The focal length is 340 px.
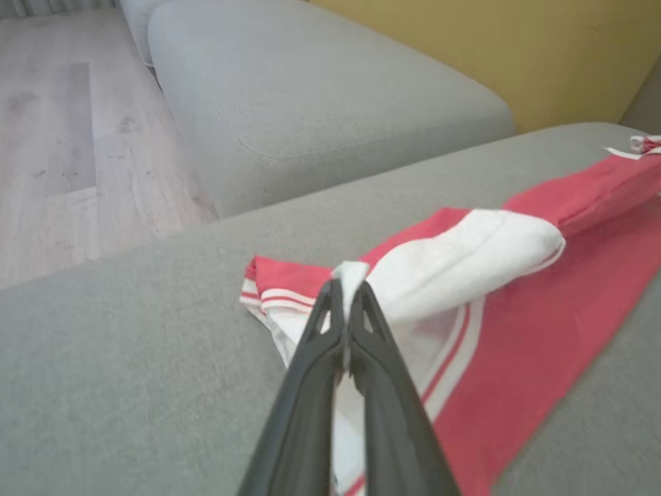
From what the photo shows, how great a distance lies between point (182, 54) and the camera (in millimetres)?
770

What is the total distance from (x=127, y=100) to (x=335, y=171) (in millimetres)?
1280

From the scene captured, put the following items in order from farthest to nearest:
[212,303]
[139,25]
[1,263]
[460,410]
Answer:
[139,25] → [1,263] → [212,303] → [460,410]

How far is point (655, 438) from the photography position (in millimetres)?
170

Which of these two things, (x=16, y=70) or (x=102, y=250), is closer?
(x=102, y=250)

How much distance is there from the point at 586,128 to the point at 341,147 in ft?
1.360

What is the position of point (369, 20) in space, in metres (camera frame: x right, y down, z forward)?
(0.117, -0.687, 1.024)

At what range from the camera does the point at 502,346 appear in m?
0.204

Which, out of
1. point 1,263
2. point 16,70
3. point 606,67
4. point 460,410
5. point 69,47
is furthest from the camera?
point 69,47

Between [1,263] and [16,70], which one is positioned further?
[16,70]

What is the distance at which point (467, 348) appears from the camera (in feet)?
0.656

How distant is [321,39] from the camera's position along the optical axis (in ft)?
2.504

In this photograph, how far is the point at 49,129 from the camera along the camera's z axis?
1183 millimetres

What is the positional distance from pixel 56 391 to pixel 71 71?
77.52 inches

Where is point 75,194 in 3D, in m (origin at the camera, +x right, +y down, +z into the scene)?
(-0.693, -0.145, 0.927)

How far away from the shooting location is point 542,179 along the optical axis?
1.200 feet

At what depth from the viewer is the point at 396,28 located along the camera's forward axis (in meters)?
0.931

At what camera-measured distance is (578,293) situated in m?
0.238

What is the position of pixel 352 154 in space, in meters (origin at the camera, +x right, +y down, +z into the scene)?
(0.033, -0.138, 0.501)

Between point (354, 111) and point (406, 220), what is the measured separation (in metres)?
0.295

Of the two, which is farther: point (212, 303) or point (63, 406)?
point (212, 303)

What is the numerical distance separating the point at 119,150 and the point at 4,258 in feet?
1.579

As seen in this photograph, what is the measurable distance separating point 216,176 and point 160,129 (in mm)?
808
